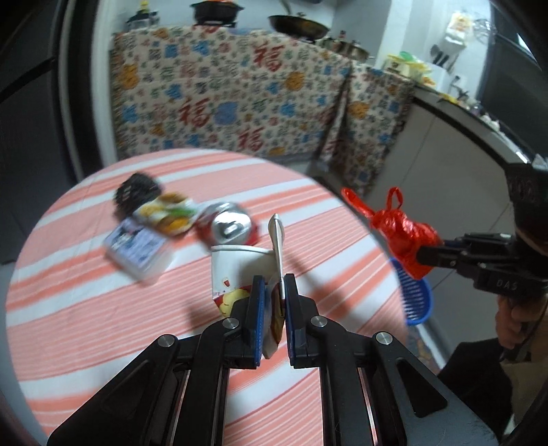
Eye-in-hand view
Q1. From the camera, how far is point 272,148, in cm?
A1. 89.8 cm

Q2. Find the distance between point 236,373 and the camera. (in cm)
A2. 18.3 cm

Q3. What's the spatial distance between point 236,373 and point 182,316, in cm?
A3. 8.4 cm

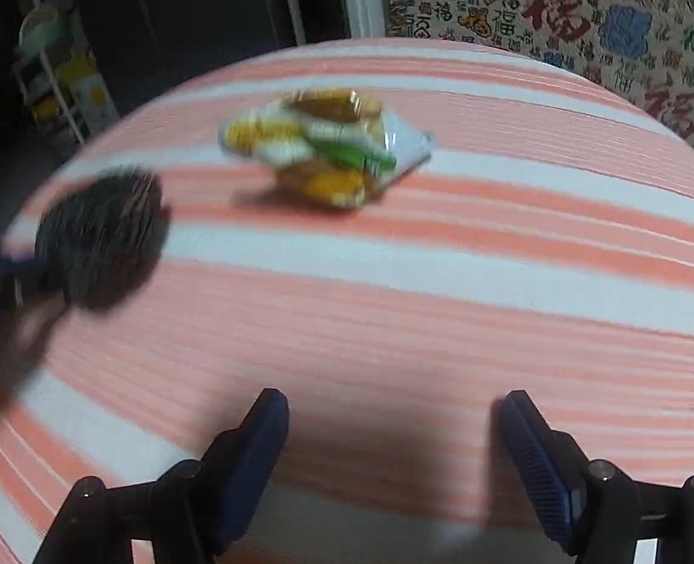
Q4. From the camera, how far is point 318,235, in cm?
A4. 15.9 cm

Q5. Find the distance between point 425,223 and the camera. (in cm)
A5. 15.4 cm

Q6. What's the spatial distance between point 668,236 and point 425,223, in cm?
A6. 12.0 cm

